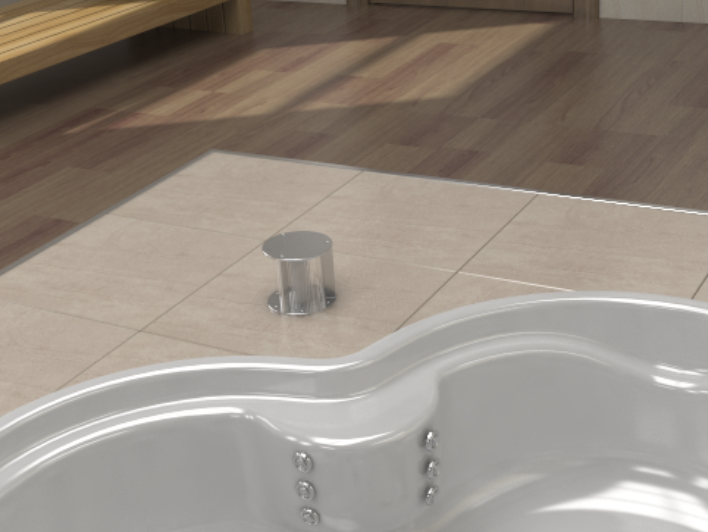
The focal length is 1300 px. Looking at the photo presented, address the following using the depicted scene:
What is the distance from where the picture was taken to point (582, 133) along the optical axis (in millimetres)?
3682

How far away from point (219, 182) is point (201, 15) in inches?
68.6

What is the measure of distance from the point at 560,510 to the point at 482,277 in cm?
51

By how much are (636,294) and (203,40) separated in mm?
2685

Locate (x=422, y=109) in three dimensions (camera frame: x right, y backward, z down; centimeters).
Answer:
(21, -397, -48)

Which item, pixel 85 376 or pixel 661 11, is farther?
pixel 661 11

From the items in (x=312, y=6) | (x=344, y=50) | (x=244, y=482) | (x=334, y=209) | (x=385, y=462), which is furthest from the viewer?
(x=312, y=6)

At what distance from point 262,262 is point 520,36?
6.61 feet

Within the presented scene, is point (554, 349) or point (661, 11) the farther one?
point (661, 11)

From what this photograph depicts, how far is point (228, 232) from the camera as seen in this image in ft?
10.5

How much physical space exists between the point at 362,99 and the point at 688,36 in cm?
123

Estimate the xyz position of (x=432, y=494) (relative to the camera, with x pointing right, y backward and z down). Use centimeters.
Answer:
(15, -251, 43)

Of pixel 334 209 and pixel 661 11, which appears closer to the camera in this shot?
pixel 334 209

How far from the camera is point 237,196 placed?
342 cm

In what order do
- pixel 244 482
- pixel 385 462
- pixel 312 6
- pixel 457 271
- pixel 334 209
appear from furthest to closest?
pixel 312 6 → pixel 334 209 → pixel 457 271 → pixel 244 482 → pixel 385 462

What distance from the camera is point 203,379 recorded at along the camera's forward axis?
2550mm

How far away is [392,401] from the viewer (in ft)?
8.24

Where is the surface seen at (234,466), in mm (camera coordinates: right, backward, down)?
(-235, -2571, 389)

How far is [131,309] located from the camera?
2.84m

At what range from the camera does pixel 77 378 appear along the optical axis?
2572mm

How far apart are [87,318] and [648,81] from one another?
2072 mm

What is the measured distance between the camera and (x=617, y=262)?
2.90m

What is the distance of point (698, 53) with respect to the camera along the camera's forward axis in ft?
14.1
